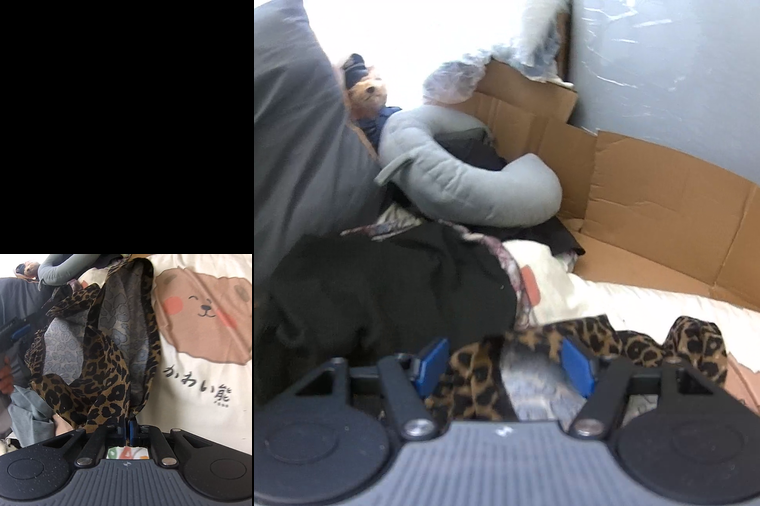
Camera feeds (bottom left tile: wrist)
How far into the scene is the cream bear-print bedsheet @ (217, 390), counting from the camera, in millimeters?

137 millimeters

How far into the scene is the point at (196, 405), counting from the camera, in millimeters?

152 millimeters

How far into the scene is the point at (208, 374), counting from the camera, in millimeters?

147 millimeters

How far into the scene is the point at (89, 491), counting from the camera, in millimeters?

37 millimeters

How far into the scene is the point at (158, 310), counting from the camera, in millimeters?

205 millimeters

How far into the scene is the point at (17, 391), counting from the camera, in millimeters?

396 millimeters

